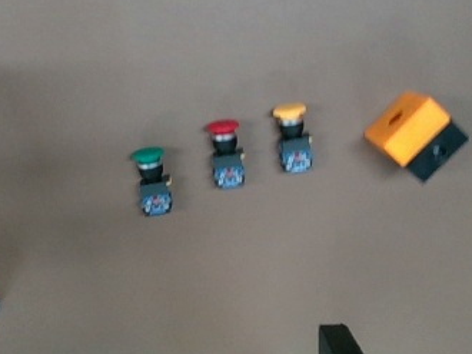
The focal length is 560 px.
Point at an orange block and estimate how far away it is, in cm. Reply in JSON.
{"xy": [415, 118], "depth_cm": 59.2}
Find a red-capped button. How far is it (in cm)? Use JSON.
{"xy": [219, 128], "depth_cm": 64.4}
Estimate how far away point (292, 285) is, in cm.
71.1
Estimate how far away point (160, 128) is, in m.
0.675
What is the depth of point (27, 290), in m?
0.718
